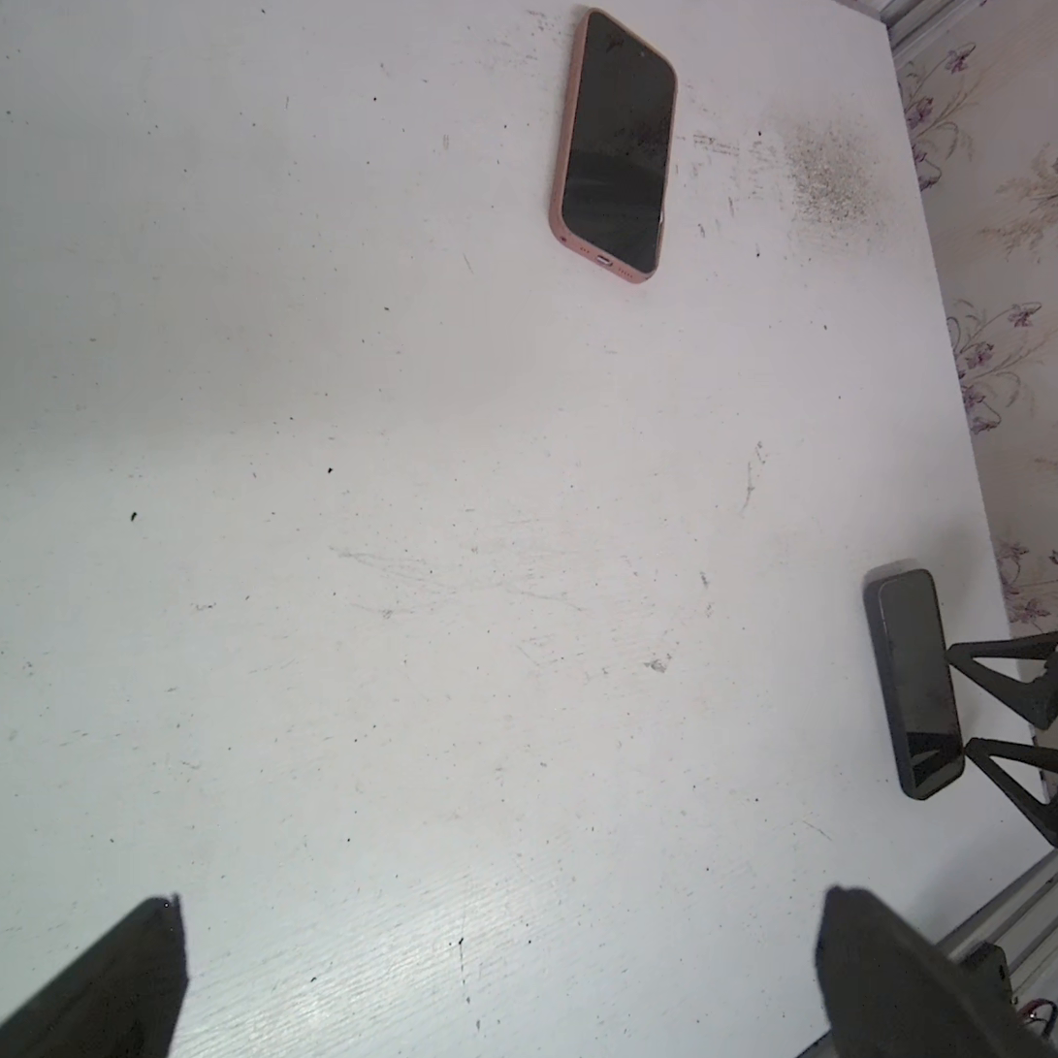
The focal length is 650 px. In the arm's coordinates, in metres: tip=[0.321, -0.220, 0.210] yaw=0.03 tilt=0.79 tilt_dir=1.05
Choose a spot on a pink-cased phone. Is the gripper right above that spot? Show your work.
Pink-cased phone: at (562, 233)
Where the gripper would land: (271, 778)
Error right in the picture ≈ 0.142 m
Error up in the picture ≈ 0.271 m
Picture right, in the arm's axes = (cos(yaw), sin(yaw)) = (cos(0.03), sin(0.03)) = (1.000, 0.030)
Picture up, in the arm's axes = (-sin(yaw), cos(yaw)) = (-0.030, 1.000)
Move = error right * picture right + error up * picture up = 0.142 * (1.000, 0.030) + 0.271 * (-0.030, 1.000) = (0.134, 0.275) m
Target = tip + move = (0.321, -0.220) + (0.134, 0.275) = (0.455, 0.055) m
Distance to move = sqrt(0.134^2 + 0.275^2) = 0.306 m
Lined up (within 0.02 m)? 0.306 >= 0.02, so no
